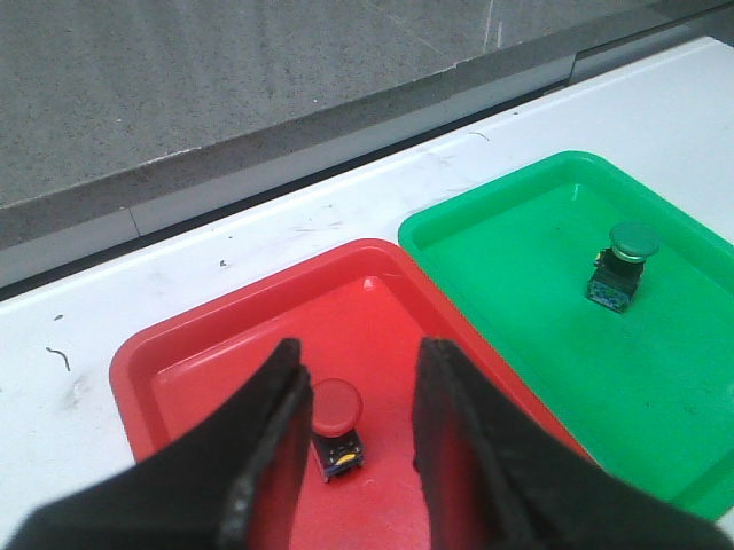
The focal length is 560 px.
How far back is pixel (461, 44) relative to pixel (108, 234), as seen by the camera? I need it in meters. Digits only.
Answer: 0.119
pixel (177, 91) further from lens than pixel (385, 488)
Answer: yes
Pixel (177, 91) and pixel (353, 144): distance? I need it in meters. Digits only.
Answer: 0.194
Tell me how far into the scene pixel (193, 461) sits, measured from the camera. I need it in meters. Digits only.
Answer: 0.071
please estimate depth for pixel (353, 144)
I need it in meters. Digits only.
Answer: 0.636
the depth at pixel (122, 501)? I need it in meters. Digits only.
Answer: 0.062
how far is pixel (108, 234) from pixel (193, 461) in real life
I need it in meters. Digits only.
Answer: 0.522
